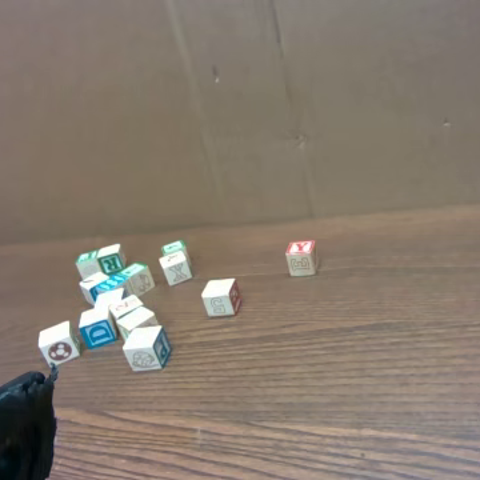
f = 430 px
how far till the fingertips are even with the hammer-print cube at 302,254
[metres] -> 0.371 metres or so.
What's the spacing between the jaw tips and the small pale cube at 147,348? [metres] -> Close to 0.330 metres.
Please say if the hammer-print cube at 302,254 is on the left or right of the tool. -> It's right for the hammer-print cube at 302,254.
